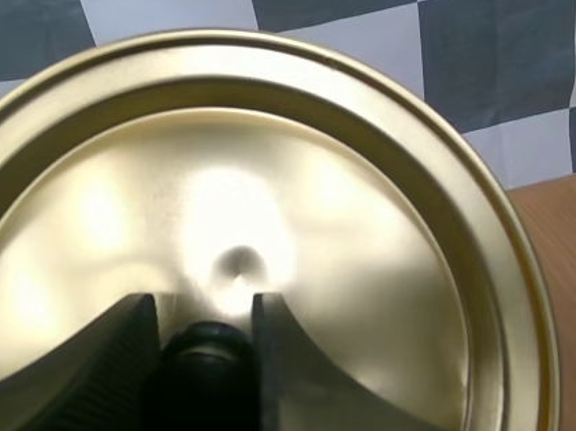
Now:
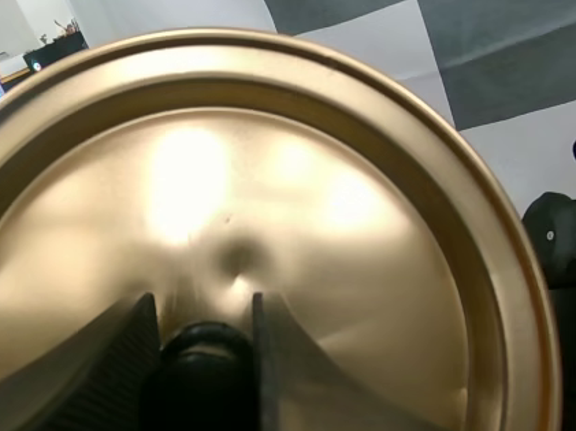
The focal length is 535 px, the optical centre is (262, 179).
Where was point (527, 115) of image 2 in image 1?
[333, 23]
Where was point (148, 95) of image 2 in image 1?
moved
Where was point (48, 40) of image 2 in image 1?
out of view
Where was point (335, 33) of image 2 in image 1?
out of view
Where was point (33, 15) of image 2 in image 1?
out of view
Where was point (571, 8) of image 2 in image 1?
out of view
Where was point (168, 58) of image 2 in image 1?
moved
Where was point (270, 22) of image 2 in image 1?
out of view
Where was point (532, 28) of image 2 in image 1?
out of view
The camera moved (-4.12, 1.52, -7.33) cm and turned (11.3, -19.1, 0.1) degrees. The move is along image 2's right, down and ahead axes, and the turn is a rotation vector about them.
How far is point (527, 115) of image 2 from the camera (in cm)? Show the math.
Match in image 1: (333, 23)
Lens distortion: small
With the camera's turn undone = (333, 23) rotated by (-11.3, 19.1, -0.1) degrees = (524, 123)
Disparity in y = 123 - 115 = 8 px, too small to triangulate
Estimated depth ≈ 56.5 cm
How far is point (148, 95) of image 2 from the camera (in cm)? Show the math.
Match in image 1: it moved, so can't triangulate
Estimated depth ≈ 15.1 cm
